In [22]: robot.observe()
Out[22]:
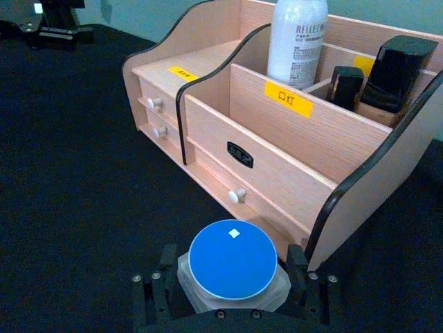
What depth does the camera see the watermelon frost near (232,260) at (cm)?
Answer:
16.0 cm
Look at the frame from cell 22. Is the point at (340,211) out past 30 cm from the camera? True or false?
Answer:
False
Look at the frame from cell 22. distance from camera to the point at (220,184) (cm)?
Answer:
28.0 cm
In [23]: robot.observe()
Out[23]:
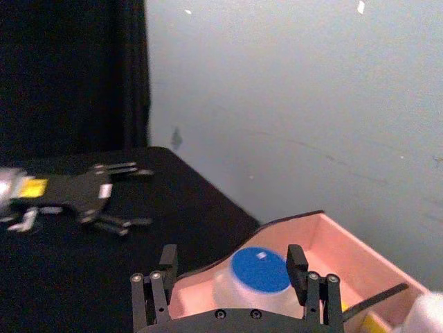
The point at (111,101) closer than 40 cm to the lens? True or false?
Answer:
False
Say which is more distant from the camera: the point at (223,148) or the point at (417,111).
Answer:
The point at (223,148)
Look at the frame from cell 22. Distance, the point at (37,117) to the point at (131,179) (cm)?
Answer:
21.9 cm
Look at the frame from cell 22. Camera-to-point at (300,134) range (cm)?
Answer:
23.5 cm
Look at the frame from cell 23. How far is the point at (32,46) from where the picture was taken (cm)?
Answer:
70.4 cm
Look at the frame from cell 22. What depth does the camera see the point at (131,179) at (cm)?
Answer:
29.8 cm
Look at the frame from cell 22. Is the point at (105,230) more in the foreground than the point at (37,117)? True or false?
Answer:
True
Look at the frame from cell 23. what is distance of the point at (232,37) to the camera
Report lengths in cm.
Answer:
51.3 cm
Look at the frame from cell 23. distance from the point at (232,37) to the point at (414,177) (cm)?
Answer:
38.6 cm
